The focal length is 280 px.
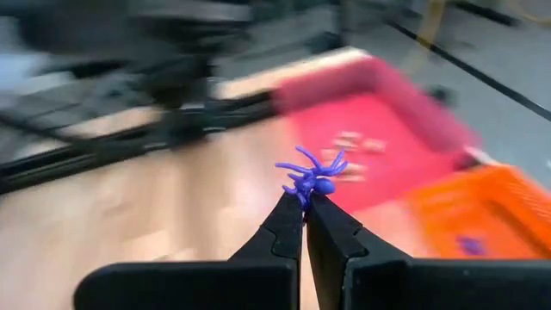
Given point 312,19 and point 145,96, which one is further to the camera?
point 312,19

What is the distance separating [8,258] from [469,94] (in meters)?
2.199

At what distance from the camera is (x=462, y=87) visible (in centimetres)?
185.7

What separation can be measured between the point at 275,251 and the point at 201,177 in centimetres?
39.6

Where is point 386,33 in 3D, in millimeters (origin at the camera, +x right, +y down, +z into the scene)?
(1015, -1165, 2658)

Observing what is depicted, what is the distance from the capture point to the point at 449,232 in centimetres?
30.3

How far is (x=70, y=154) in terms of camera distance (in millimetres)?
516

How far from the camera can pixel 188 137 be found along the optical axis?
50.3cm

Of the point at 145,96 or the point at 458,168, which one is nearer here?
the point at 458,168

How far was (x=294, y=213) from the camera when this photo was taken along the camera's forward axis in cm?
8.3

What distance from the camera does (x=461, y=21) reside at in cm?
257.4

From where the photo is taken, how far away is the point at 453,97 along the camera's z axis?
1793 millimetres

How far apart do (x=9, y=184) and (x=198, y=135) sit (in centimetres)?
34.0

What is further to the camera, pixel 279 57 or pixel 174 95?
pixel 279 57

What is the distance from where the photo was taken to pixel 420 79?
2.007 meters

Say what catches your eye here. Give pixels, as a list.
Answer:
- tiny purple spider (312, 180)

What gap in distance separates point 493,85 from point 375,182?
2.044 metres

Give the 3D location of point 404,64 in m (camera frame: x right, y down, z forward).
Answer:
(0.972, -0.716, 2.192)
